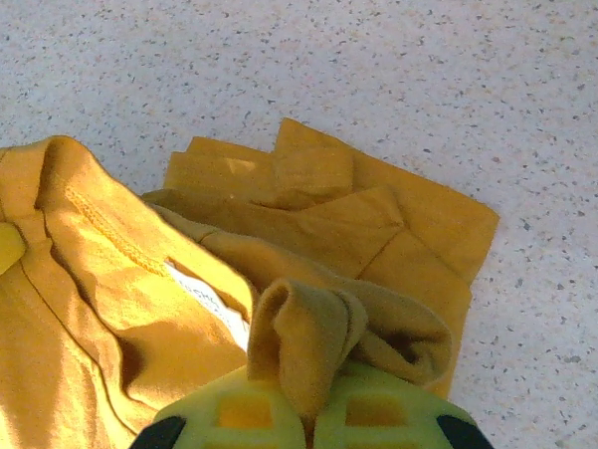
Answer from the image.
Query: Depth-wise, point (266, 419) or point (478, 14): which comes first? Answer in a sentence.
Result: Out of point (266, 419) and point (478, 14), closest to the camera is point (266, 419).
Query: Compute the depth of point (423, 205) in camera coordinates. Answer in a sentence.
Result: The camera sees point (423, 205) at a depth of 22.6 centimeters.
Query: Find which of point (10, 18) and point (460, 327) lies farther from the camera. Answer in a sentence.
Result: Of point (10, 18) and point (460, 327), the one farther from the camera is point (10, 18).
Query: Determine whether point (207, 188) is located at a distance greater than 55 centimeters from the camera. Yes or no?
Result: No
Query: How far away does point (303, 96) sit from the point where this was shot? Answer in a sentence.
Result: From where the picture was taken, point (303, 96) is about 26.3 centimeters away.
